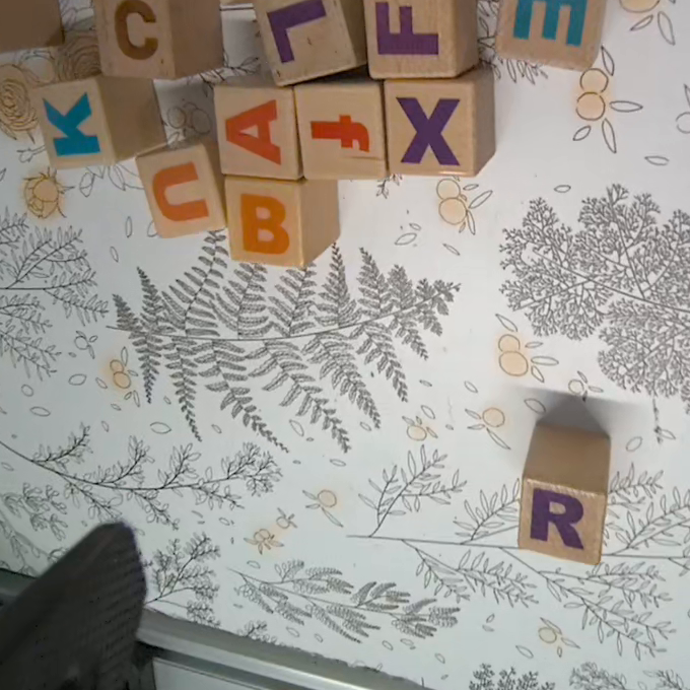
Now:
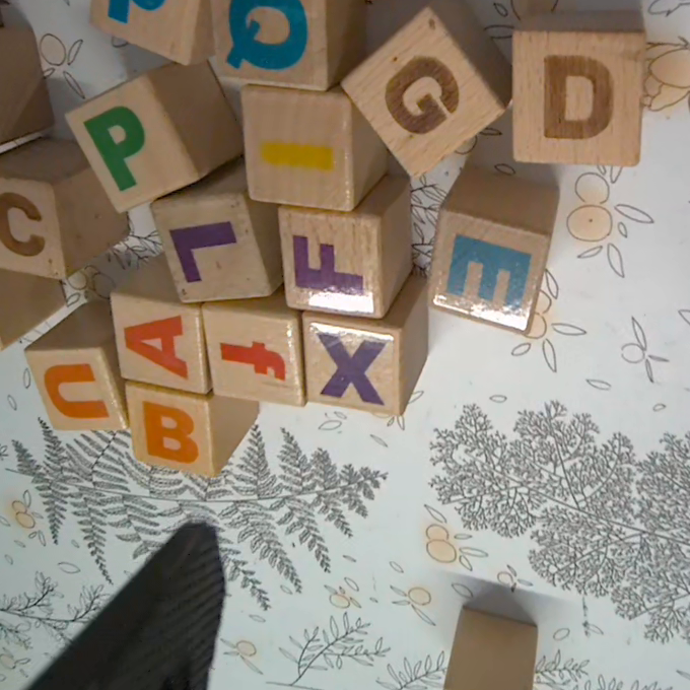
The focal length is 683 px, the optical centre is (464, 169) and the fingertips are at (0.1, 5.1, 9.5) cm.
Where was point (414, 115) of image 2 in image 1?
out of view
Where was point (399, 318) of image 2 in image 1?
[471, 80]
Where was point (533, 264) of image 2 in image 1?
[591, 8]
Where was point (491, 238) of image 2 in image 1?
out of view
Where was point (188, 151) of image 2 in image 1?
out of view
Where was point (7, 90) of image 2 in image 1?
out of view
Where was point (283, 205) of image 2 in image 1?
out of view
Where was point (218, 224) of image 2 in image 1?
[310, 0]
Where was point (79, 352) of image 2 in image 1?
[184, 152]
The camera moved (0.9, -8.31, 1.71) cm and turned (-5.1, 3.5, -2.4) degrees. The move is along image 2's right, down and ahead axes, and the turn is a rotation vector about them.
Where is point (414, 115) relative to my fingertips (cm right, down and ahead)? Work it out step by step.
Match in image 1: out of view, so can't triangulate
Depth by eye ~ 16.4 cm
Right of the camera = (x - centre x) * depth / focal length = (414 - 464) * 16.4 / 683 = -1.2 cm
Down from the camera = (y - centre y) * depth / focal length = (115 - 169) * 16.4 / 683 = -1.3 cm
From the fingertips = (right, down, depth) - fingertips = (-1.2, -1.3, 16.4) - (0.1, 5.1, 9.5) = (-1.3, -6.4, 6.9) cm
Between the fingers? no
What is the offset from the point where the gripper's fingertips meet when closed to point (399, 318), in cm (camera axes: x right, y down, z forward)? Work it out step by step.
Match in image 1: (471, 80)
Lens distortion: small
Without the rotation = (471, 80) rotated by (5.1, -3.5, 2.4) degrees = (434, 17)
Shift in y = 17 - 318 = -301 px
Pixels from centre = 17 - 169 = -152 px
Depth = (focal length * move down - pixels from centre * move ahead) / shift = (683 * (-8.31) - (-152) * 1.71) / (-301) = (-5675.73 - (-259.92)) / (-301) = -5415.81 / (-301) = 18.0 cm
Right of the camera ~ -1.7 cm
Down from the camera ~ 3.7 cm
From the fingertips = (right, down, depth) - fingertips = (-1.7, 3.7, 18.0) - (0.1, 5.1, 9.5) = (-1.8, -1.4, 8.5) cm
Between the fingers? no
